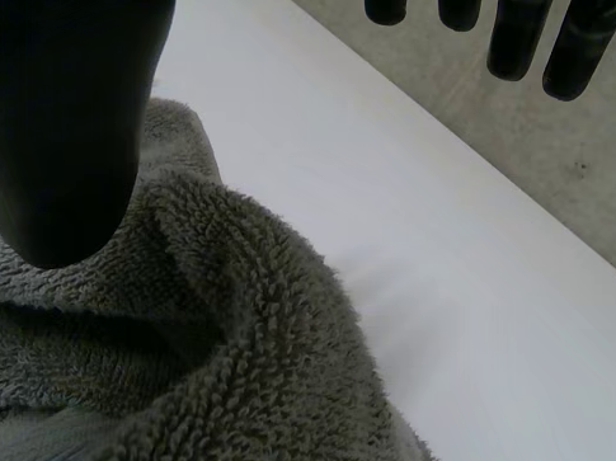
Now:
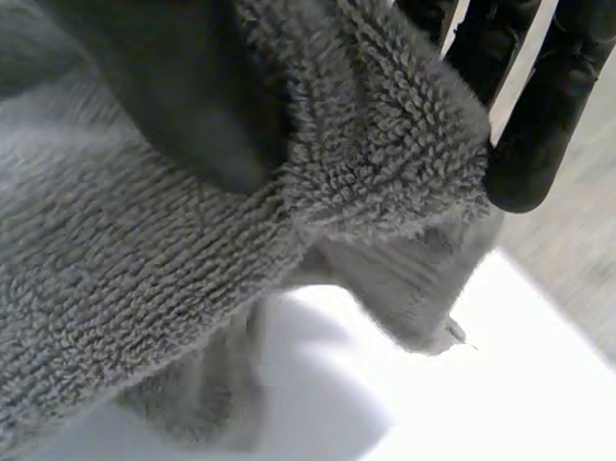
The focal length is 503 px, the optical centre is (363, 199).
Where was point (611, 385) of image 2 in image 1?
[593, 259]
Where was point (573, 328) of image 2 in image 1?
[559, 219]
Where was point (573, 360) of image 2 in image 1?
[561, 243]
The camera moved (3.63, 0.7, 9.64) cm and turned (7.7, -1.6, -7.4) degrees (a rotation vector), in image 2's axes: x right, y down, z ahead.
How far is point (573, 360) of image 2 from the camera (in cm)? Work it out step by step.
Match in image 1: (561, 243)
Lens distortion: small
With the camera's turn undone = (561, 243) rotated by (-7.7, 1.6, 7.4) degrees = (570, 340)
Parallax in y = 340 − 360 = -20 px
Pixels from centre = 340 − 199 = 141 px
Depth = (focal length × move down − pixels from centre × move ahead) ÷ parallax = (503 × 0.7 − 141 × 9.64) ÷ (-20) = (352.1 − 1359.24) ÷ (-20) = -1007.14 ÷ (-20) = 50.4 cm
